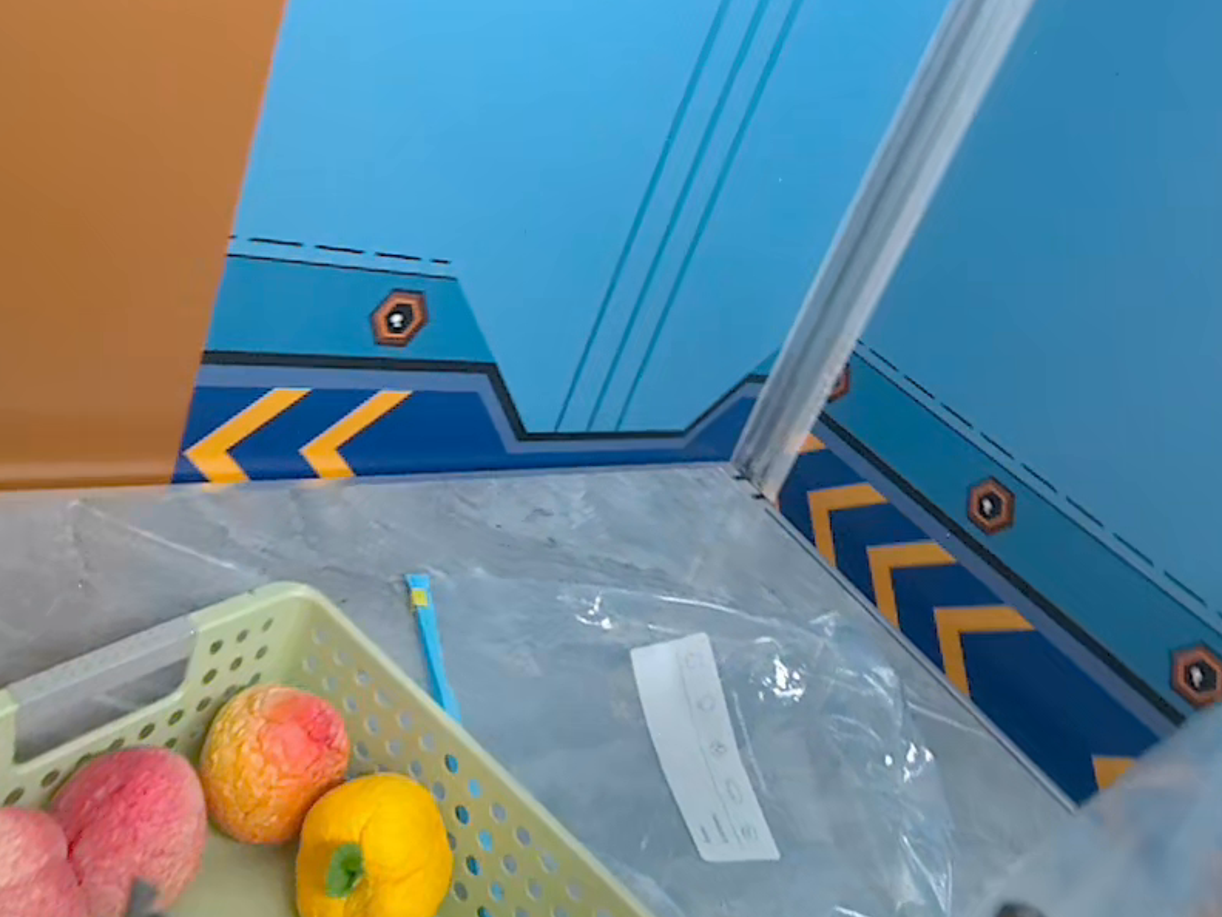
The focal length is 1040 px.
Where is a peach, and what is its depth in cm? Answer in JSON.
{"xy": [276, 751], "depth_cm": 44.7}
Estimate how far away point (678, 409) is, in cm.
98.4
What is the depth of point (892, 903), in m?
0.598
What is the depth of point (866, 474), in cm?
100.1
